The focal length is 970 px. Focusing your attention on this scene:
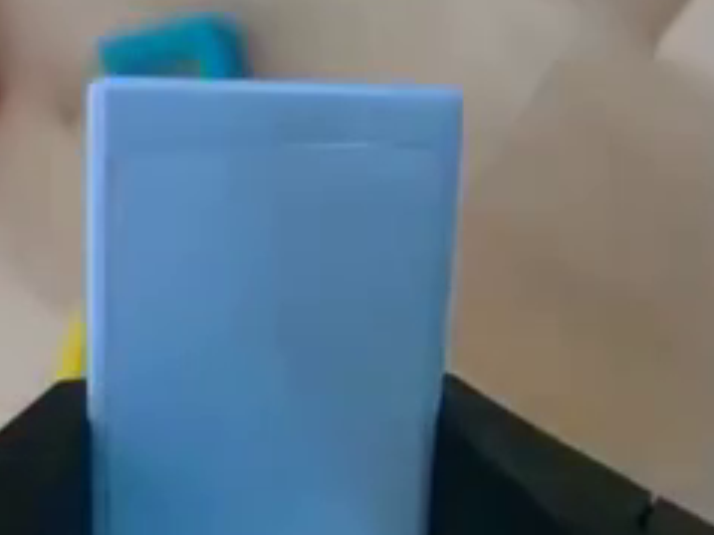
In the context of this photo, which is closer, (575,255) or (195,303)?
(195,303)

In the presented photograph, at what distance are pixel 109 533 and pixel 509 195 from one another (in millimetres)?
156

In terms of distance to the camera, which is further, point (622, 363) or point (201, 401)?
point (622, 363)

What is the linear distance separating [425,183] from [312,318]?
0.053 feet

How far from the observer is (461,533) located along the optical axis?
0.092 metres

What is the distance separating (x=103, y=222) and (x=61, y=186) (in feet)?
0.628

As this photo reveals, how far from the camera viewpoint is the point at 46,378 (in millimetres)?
277

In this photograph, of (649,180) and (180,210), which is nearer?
(180,210)

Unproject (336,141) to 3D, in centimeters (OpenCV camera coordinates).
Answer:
(-0.2, -1.1, 9.0)

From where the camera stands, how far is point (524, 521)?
0.261 feet

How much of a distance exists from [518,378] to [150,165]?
16.0cm

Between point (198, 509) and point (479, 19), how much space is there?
0.162m

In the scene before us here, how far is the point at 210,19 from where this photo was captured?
0.234 m

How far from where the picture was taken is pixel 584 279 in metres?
0.227

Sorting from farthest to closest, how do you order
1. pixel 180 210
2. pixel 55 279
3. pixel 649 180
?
pixel 55 279
pixel 649 180
pixel 180 210

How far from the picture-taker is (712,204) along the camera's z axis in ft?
0.712

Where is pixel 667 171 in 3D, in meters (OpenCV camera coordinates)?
(0.063, -0.020, 0.219)

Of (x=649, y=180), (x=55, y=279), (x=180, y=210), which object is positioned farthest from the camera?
(x=55, y=279)

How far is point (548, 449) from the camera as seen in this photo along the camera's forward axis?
89 millimetres

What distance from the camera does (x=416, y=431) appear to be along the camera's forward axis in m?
0.095

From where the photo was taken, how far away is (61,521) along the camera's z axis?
0.250ft

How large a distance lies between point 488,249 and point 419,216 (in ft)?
0.467

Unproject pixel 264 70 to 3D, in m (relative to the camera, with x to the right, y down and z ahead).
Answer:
(-0.024, -0.050, 0.245)
